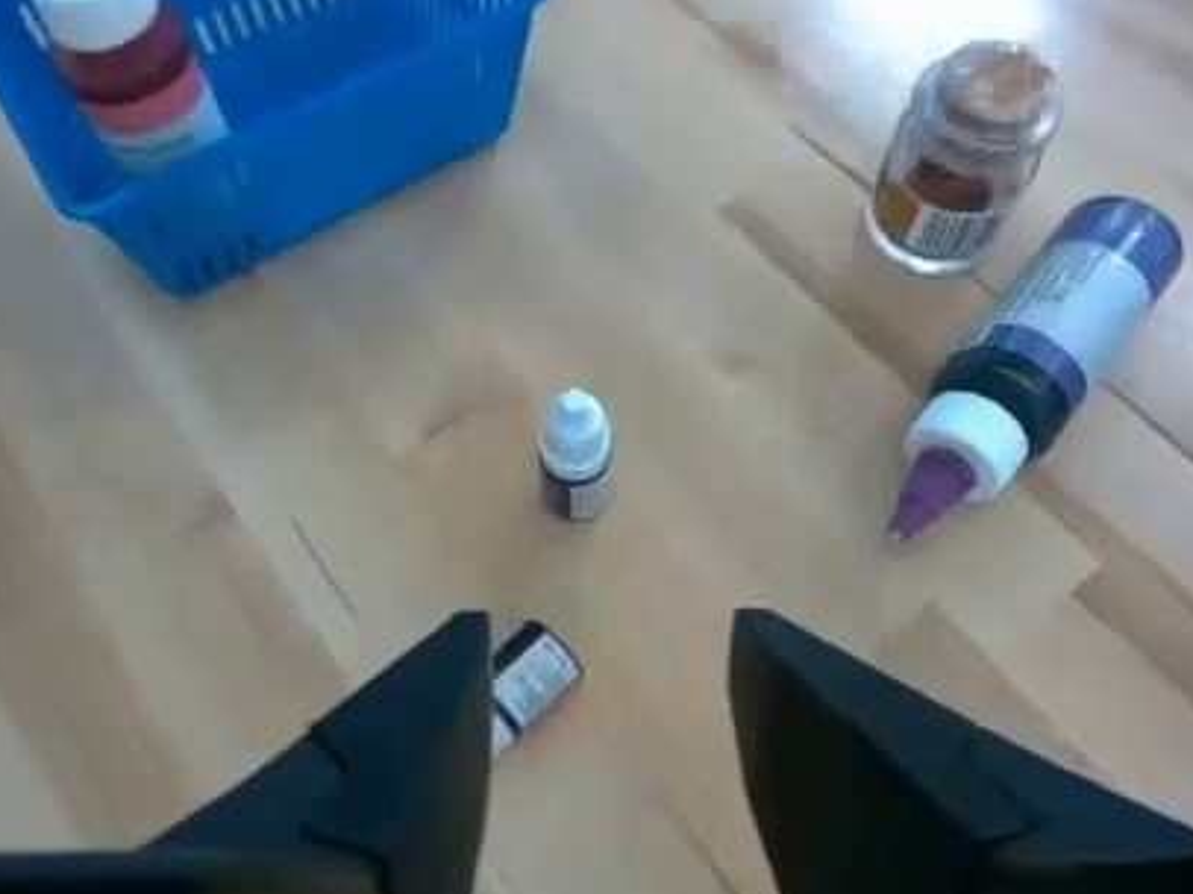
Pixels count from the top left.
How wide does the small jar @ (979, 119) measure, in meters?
Close to 0.039 meters.
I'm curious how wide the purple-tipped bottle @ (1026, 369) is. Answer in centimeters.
My estimate is 2.9 centimeters.
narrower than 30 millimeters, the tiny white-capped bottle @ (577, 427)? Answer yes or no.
yes
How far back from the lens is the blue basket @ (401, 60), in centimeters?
Close to 26.5 centimeters.
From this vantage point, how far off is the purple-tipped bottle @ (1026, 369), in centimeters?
24.1 centimeters.
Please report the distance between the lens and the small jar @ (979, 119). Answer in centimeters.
Looks like 24.9 centimeters.
